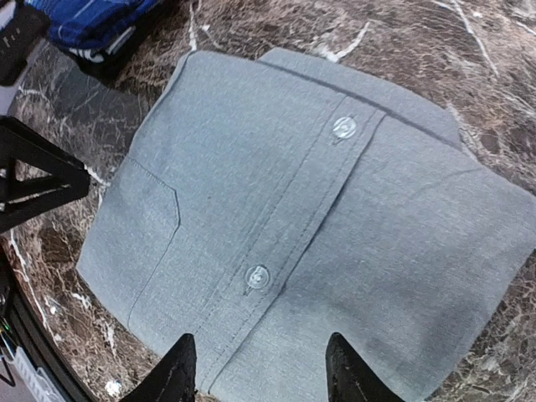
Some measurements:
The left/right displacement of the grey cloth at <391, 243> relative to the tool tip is 7 centimeters to the right.
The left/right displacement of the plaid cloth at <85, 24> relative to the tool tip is 16 centimeters to the left.
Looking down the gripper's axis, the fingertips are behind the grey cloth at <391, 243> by 5 centimeters.
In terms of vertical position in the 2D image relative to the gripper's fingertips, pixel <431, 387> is further down.
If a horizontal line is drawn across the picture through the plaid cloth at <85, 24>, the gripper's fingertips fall below it.
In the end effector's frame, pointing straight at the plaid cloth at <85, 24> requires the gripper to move up.
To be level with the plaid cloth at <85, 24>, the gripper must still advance 18 centimeters.
